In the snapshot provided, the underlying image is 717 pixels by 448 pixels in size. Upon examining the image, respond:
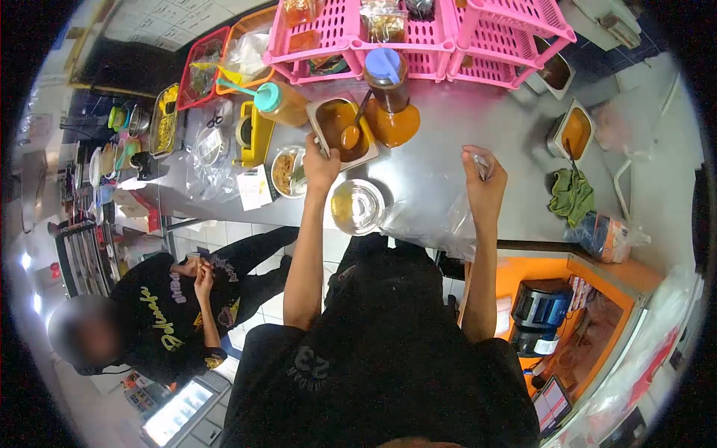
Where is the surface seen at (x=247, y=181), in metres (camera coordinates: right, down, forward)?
(-0.308, -0.115, 0.575)

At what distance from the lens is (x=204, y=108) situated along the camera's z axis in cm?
56.3

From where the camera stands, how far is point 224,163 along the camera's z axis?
584mm

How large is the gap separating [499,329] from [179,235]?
8.819ft

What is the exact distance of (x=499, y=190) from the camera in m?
0.303

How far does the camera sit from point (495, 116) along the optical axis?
0.558 metres

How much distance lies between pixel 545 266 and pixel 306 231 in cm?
64.8

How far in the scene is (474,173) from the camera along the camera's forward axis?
12.78 inches

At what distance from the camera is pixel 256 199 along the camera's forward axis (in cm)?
58.5

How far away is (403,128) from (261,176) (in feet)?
1.283

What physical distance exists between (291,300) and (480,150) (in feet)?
1.315

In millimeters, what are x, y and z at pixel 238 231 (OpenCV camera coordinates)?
(-978, 68, 1685)

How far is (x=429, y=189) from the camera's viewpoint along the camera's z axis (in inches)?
34.10

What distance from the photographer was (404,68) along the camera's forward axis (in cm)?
33.7

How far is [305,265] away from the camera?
0.375 metres

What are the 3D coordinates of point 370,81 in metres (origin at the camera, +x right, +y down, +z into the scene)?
(0.020, -0.252, 0.356)

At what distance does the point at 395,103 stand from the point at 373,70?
0.590ft
